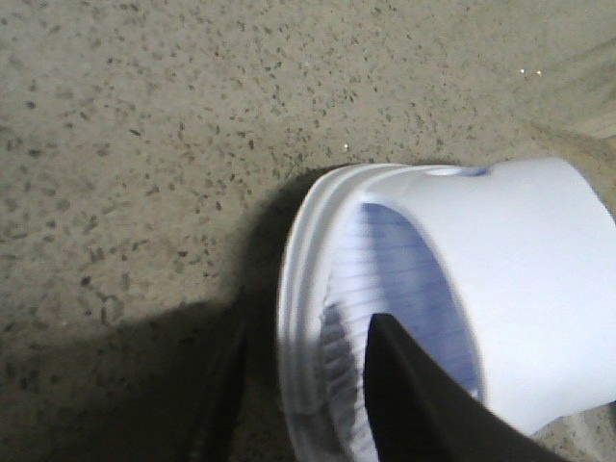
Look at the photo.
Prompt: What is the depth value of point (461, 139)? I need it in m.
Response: Roughly 0.235 m from the viewpoint.

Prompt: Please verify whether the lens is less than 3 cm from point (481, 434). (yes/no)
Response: no

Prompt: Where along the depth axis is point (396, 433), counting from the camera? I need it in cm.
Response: Close to 9.2 cm.

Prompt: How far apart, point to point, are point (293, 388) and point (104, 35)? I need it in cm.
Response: That's roughly 10.2 cm.

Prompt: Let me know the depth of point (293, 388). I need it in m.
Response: The depth is 0.110 m.

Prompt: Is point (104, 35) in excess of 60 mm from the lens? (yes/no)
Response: yes

